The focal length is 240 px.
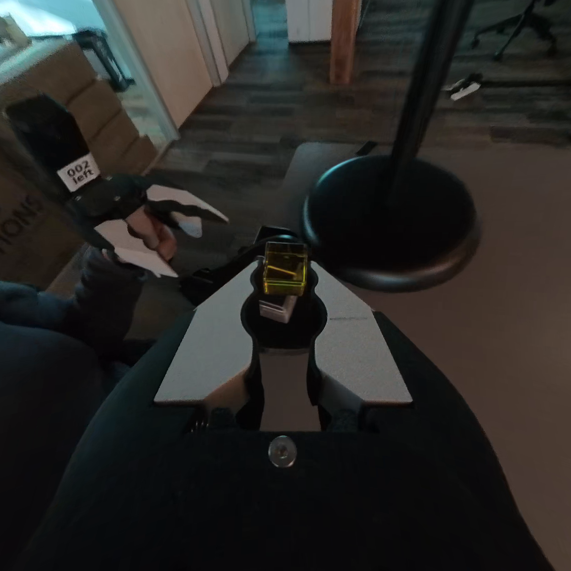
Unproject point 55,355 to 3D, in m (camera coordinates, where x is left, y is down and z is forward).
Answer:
(0.273, 0.083, 0.285)

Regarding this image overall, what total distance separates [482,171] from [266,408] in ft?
1.56

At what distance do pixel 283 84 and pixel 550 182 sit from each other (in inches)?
110.49

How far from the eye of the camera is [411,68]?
2278 mm

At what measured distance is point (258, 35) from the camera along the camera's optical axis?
125.14 inches

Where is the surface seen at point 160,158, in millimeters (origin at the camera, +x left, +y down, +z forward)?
(1050, -1063, 2007)

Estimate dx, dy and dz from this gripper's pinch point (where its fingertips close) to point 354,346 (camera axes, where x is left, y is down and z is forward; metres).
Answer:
(-0.023, 0.034, -0.074)

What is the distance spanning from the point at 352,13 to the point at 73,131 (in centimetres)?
267.7

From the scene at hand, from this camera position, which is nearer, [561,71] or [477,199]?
[477,199]

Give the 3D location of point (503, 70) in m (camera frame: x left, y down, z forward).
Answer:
(-1.900, -1.871, 2.083)

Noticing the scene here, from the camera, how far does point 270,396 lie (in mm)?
258

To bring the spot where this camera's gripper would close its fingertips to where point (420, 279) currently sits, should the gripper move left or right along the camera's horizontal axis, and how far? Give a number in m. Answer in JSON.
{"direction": "right", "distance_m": 0.161}

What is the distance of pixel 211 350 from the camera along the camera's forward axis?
78 millimetres

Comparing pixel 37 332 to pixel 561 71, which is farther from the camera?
pixel 561 71

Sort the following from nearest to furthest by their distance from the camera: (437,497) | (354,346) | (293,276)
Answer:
(437,497), (354,346), (293,276)

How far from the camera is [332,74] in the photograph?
87.91 inches

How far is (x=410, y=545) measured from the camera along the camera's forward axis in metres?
0.04

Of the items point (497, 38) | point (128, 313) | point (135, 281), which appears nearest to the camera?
point (135, 281)

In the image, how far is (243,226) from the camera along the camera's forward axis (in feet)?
4.99

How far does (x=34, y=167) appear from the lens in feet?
4.68

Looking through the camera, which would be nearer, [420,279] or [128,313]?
[420,279]

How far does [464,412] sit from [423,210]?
319mm

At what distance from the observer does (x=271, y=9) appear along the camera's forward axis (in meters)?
3.51

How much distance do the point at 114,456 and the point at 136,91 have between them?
3823mm

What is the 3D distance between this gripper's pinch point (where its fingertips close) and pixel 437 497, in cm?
12.5

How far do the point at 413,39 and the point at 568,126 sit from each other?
1.92 metres

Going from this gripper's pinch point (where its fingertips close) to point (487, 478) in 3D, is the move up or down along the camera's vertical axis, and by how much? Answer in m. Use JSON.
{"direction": "down", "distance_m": 0.053}
